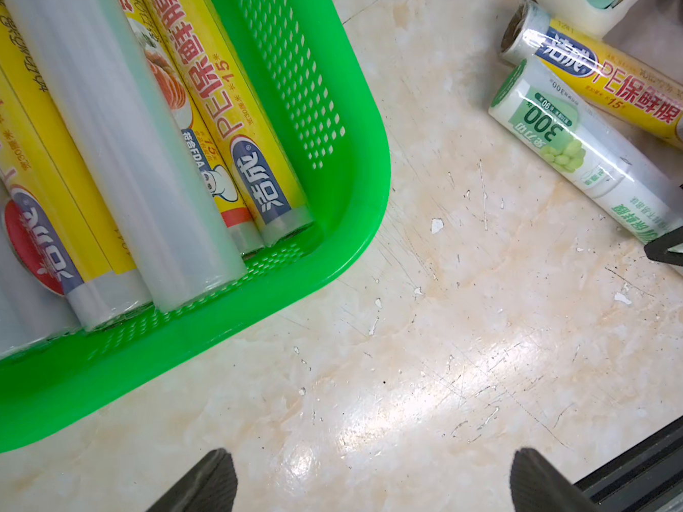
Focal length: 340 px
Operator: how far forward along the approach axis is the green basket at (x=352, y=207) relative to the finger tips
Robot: approx. 12.1 cm
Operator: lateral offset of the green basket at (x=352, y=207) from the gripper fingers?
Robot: left by 0.9 cm
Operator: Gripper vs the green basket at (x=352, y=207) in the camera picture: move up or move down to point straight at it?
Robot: up
